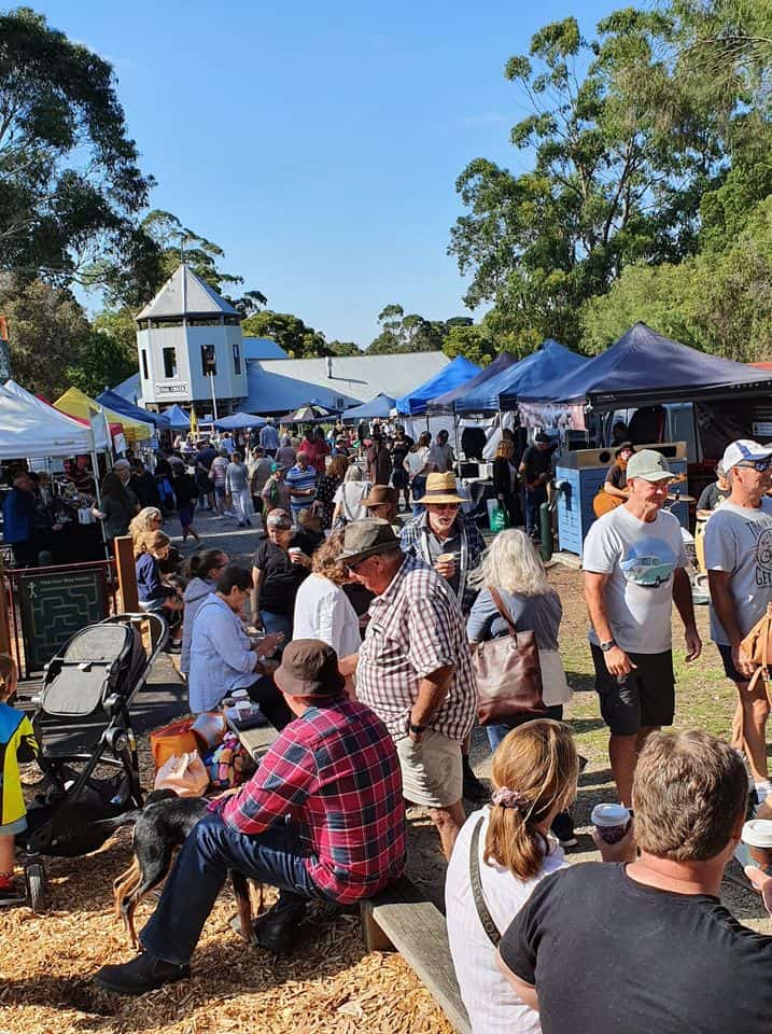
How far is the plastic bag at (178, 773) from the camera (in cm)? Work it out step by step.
Edge pixels: (154, 777), (209, 777)
Actual size ≈ 27.5 cm
Size in pixels = 209 - 154 = 55 px
Focal length ≈ 940 px
Distance from the camera = focal length × actual size / size in pixels = 940 × 27.5 / 55 = 470.0 cm
